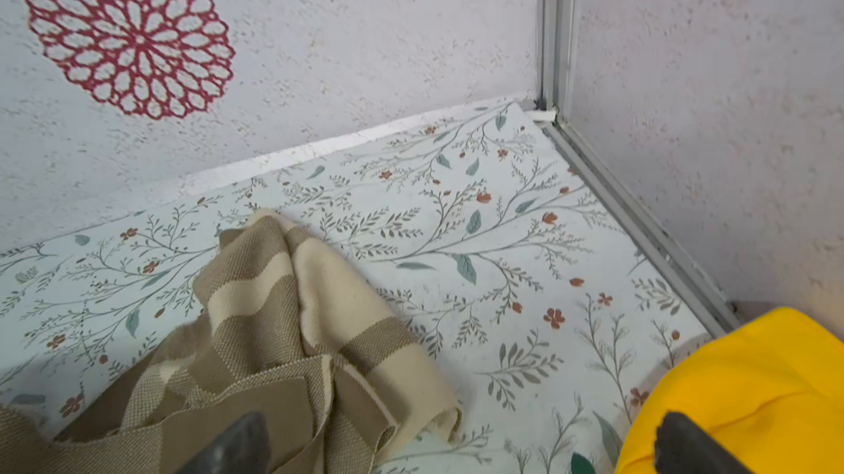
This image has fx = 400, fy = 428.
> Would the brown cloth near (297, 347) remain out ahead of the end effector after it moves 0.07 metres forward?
yes
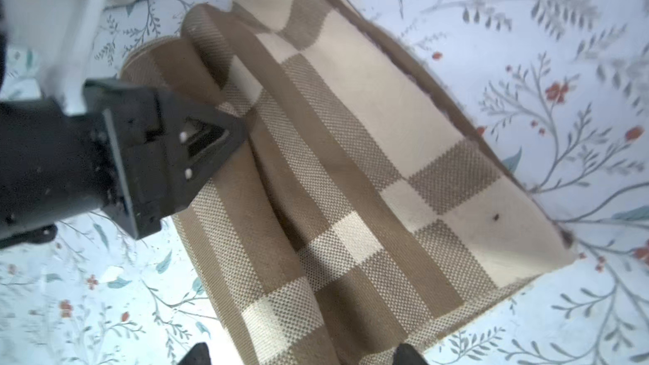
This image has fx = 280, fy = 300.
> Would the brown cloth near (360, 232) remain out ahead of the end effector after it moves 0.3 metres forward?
no
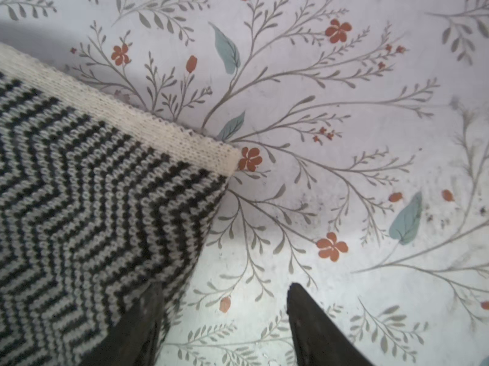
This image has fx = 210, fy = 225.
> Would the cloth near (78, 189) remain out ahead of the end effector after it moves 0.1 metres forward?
no
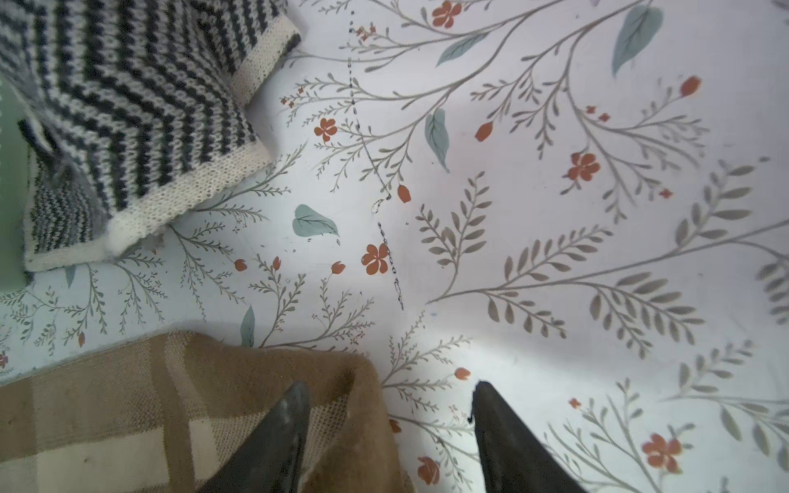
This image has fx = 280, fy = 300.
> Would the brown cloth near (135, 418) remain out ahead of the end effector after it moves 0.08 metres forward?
no
